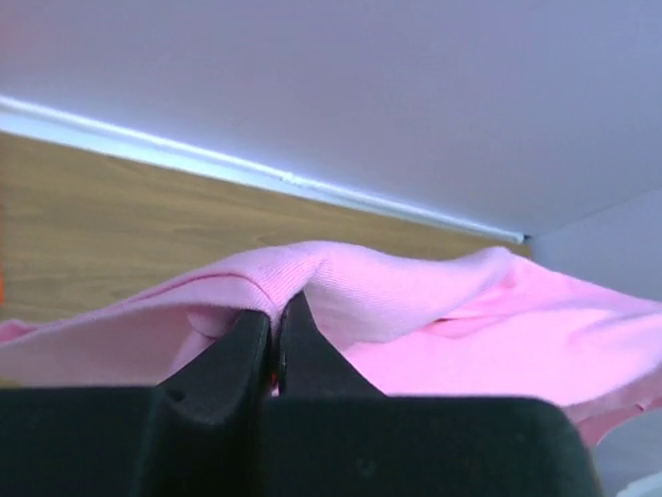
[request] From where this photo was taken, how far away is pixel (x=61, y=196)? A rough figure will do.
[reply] Around 45 cm
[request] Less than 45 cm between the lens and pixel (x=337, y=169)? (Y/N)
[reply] N
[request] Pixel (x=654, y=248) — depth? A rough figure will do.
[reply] Around 85 cm
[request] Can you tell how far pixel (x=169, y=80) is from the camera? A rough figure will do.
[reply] Around 45 cm
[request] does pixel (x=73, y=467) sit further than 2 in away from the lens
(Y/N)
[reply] N
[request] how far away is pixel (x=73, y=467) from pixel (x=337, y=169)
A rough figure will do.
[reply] Around 63 cm
